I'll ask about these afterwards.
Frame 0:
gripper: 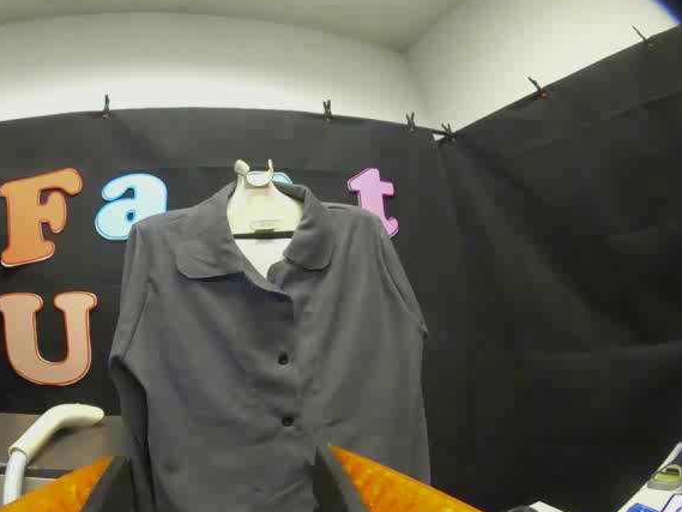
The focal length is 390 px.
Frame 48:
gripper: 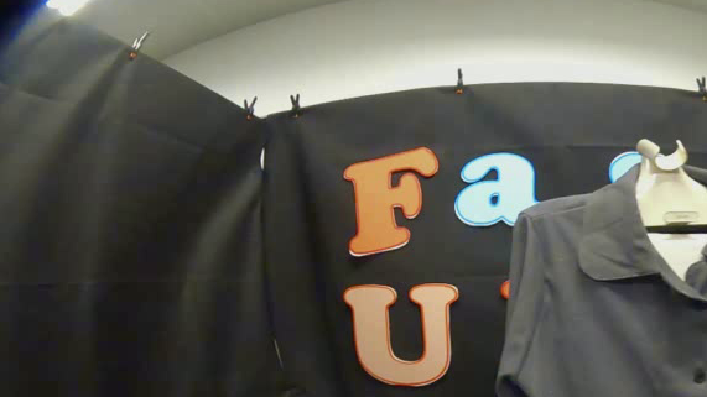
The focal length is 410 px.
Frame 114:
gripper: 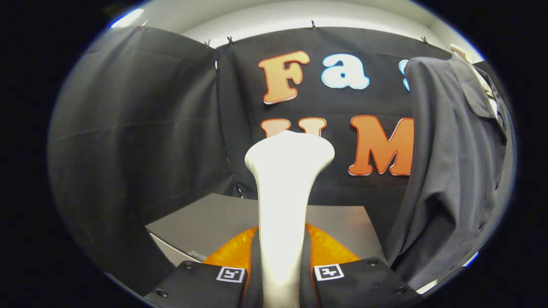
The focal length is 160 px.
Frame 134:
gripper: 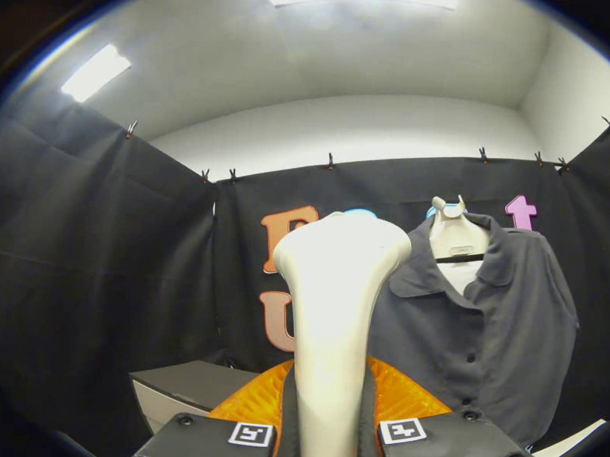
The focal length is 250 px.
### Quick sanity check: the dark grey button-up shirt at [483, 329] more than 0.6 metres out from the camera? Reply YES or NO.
NO.

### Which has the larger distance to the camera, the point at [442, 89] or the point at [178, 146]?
The point at [178, 146] lies farther out.

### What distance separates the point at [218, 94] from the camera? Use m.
Somewhere near 2.09 metres.

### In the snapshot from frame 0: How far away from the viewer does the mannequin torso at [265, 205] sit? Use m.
Depth: 0.62 metres.

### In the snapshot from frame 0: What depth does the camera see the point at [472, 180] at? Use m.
Approximately 1.53 metres.

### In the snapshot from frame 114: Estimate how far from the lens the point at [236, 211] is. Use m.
About 0.45 metres from the camera.

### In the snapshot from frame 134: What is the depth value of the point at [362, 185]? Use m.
1.19 metres, roughly.

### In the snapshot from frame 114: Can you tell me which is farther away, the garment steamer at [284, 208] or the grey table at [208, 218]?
The grey table sits farther back.

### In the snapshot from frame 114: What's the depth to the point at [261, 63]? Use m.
I'd estimate 0.82 metres.

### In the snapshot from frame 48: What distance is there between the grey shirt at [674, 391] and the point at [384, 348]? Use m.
The distance is about 0.88 metres.

